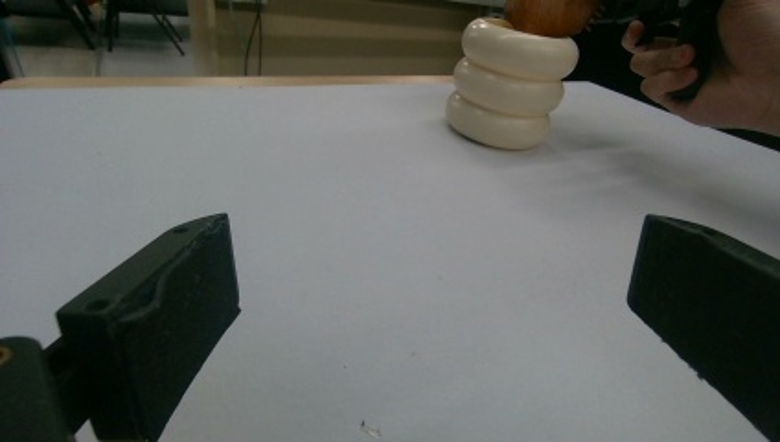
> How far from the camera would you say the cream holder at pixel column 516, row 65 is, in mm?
About 333mm.
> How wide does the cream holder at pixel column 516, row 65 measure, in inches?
About 3.8in across.
